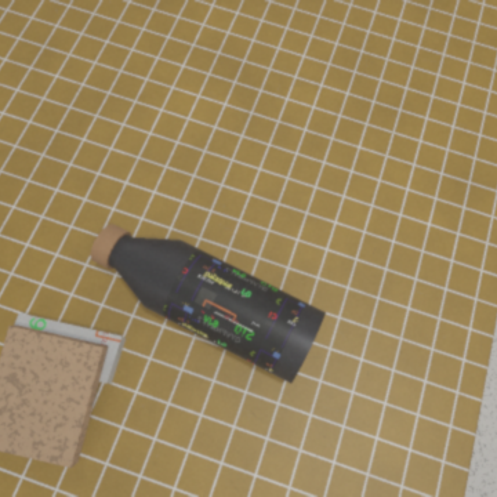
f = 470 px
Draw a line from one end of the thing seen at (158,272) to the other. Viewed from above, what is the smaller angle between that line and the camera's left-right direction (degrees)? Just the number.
28
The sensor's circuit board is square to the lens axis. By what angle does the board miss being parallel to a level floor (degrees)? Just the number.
18
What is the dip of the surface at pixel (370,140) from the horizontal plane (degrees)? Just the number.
0
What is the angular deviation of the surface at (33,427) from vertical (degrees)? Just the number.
79
